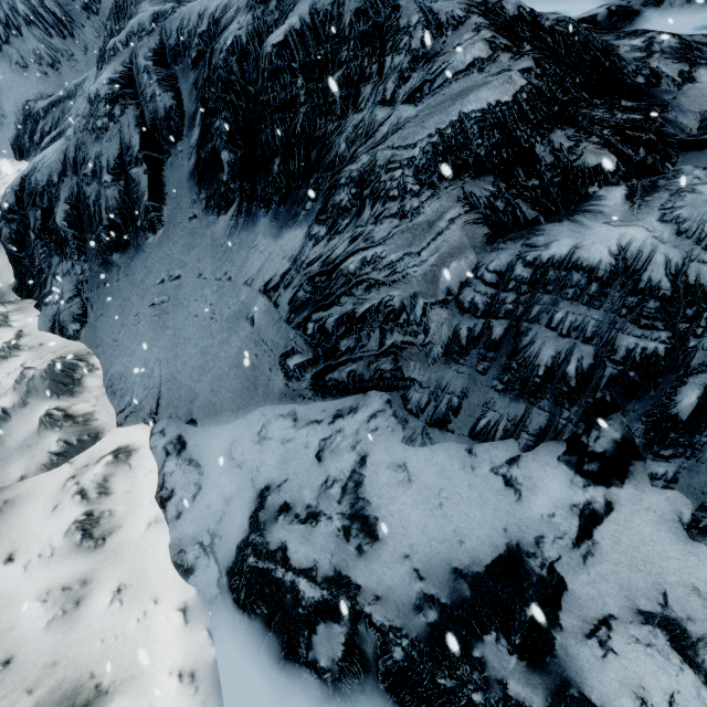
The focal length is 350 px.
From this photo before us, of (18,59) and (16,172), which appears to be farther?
(18,59)

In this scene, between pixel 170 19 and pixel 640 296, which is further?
pixel 170 19

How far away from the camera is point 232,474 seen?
4355 millimetres

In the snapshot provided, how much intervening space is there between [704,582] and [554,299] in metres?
2.28

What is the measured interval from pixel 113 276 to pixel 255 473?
16.4 ft

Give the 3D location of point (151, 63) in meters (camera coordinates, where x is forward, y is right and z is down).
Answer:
(7.44, -4.24, -6.10)

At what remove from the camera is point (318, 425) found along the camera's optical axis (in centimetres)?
417

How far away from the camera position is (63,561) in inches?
154

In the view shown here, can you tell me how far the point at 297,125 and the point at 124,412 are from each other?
4949 mm

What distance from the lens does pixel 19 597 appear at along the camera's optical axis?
12.2ft

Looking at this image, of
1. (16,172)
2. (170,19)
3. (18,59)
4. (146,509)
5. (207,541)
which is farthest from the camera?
(18,59)

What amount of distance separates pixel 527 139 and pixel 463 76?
1.01 metres

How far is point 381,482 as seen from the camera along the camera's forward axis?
3.60m

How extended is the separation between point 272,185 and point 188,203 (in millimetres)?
2051

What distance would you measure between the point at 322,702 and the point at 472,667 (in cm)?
156

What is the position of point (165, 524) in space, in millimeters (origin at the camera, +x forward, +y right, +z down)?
(4242, -2260, 2048)

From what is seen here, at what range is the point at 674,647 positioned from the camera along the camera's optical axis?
89.4 inches

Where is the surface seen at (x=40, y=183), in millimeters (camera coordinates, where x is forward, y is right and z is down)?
(7625, -6755, -3658)

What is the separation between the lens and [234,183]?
5.76 meters

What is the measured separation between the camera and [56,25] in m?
14.6

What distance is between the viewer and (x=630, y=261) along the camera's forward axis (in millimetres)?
2779

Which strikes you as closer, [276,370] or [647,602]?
[647,602]

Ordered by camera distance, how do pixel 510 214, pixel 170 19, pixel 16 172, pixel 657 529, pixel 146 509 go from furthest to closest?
pixel 16 172 > pixel 170 19 > pixel 146 509 > pixel 510 214 > pixel 657 529
